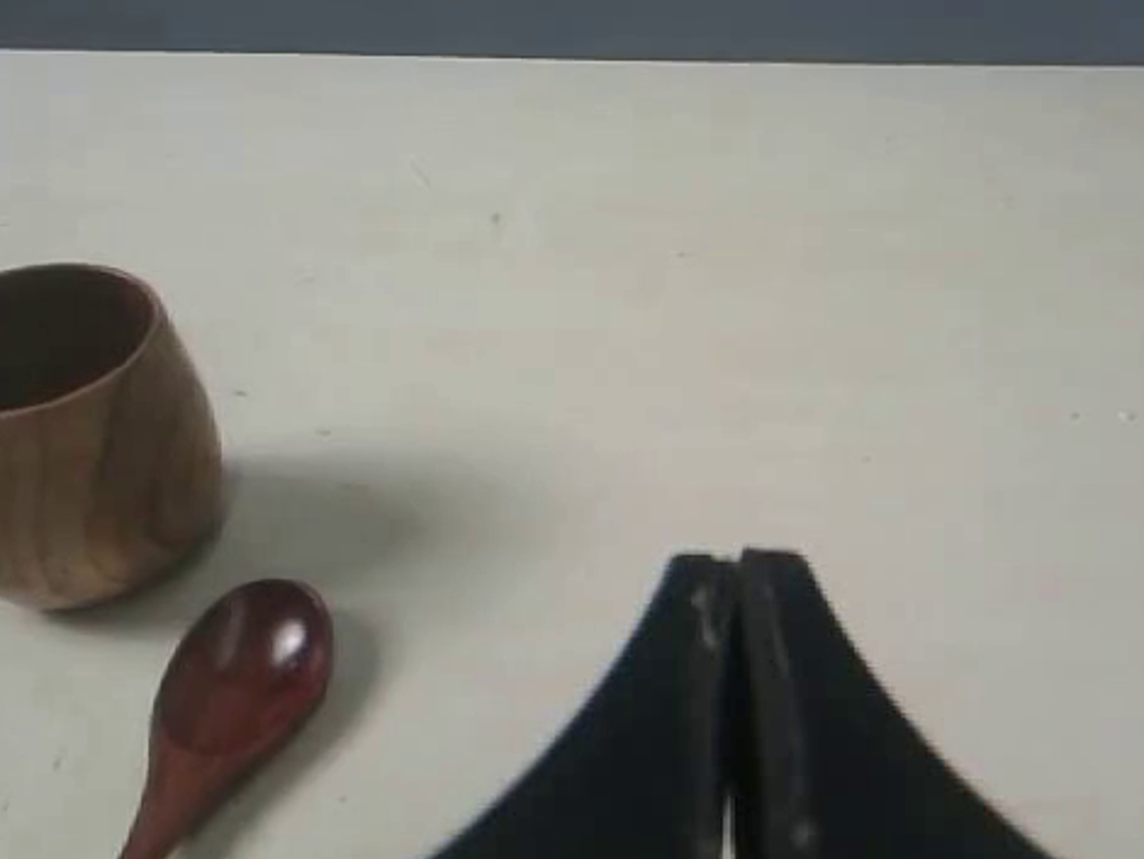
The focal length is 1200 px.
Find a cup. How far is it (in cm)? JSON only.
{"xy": [98, 475], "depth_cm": 30.3}
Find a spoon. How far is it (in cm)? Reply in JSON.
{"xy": [244, 682], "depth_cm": 29.9}
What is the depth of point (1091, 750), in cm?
31.1
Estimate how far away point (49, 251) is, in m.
0.49
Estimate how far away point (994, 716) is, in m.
0.32
